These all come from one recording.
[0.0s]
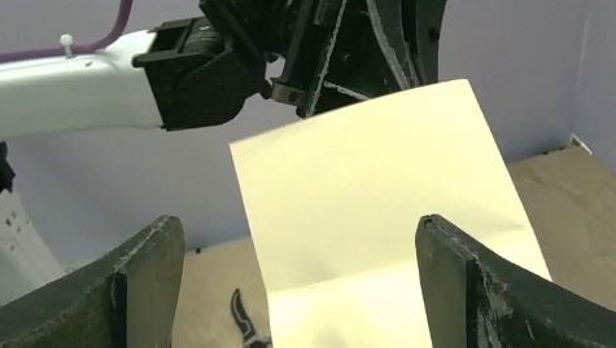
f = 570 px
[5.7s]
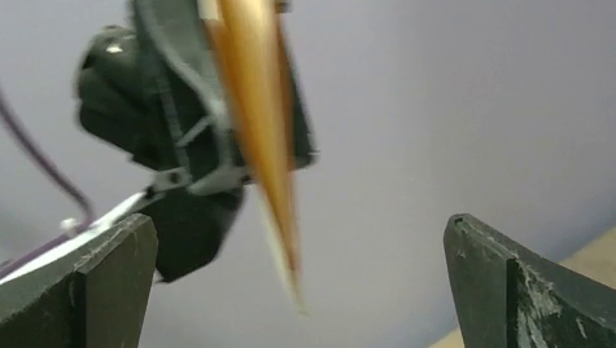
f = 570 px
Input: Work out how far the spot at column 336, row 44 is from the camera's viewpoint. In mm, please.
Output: 732 millimeters
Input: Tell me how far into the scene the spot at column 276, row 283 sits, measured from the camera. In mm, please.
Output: 812 millimeters
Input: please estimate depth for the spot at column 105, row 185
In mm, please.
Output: 745 millimeters
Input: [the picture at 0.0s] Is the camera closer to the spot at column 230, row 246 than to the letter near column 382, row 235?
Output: nope
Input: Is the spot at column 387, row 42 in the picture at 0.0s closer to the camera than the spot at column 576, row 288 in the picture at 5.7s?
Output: nope
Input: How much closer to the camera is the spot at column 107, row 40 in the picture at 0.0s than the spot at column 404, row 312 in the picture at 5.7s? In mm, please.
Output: 450 millimeters
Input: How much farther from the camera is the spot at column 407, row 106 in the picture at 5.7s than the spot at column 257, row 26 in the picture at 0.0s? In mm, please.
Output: 410 millimeters
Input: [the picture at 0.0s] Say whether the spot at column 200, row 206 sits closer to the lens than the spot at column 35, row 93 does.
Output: nope
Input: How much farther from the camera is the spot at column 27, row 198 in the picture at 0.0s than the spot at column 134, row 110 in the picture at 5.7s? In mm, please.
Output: 490 millimeters
